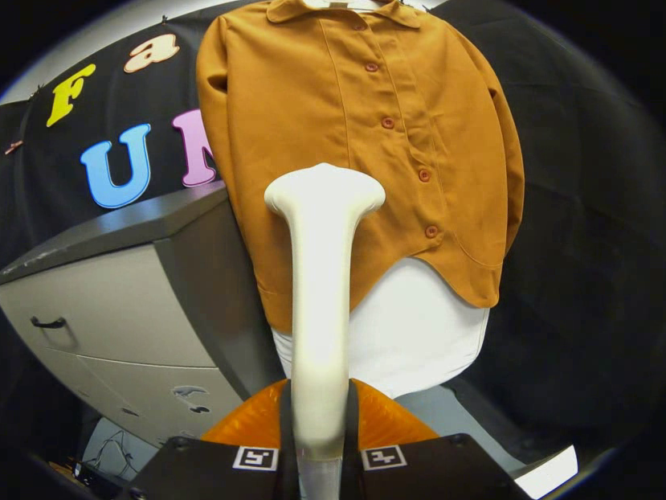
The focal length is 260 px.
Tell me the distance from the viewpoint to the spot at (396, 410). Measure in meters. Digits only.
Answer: 0.09
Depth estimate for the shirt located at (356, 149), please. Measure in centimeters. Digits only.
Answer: 29
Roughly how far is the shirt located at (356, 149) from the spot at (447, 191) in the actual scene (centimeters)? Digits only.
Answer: 13
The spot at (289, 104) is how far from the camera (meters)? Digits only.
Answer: 0.26
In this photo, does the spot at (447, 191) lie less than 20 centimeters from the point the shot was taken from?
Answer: nope
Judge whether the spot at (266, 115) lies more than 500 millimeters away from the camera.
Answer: nope
